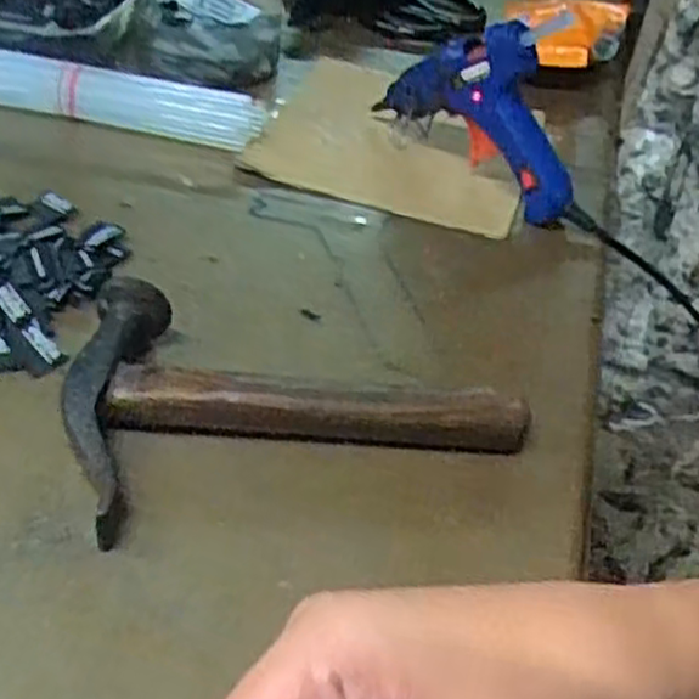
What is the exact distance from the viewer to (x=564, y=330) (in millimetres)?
453

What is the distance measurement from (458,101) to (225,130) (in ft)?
0.459

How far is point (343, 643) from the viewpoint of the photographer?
0.197 meters

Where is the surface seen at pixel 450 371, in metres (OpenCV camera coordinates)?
(0.045, 0.010, 0.418)

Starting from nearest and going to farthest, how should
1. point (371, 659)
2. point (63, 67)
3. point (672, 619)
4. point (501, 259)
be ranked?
point (371, 659) → point (672, 619) → point (501, 259) → point (63, 67)

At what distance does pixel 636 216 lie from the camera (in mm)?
619

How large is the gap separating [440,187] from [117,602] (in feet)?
1.057

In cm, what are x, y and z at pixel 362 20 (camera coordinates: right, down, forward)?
(1.1, -26.5, 74.5)

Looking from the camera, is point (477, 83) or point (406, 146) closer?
point (477, 83)

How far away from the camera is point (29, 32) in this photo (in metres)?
0.576

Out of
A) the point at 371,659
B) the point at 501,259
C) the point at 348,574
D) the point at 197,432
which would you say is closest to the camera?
the point at 371,659

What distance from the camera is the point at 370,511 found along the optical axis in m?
0.358

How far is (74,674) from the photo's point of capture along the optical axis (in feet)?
0.966

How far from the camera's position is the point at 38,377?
396 mm

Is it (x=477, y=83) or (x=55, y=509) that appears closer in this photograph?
(x=55, y=509)

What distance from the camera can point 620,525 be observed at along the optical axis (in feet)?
2.323

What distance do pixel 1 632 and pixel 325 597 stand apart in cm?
15.0

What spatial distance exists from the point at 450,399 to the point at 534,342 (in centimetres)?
8.1

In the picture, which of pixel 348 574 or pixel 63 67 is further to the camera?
pixel 63 67

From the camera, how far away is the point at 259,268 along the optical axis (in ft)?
1.531

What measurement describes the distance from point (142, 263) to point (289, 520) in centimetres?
17.8

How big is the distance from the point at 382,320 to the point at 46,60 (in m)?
0.279

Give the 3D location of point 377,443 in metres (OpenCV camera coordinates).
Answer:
(0.011, 0.039, 0.380)
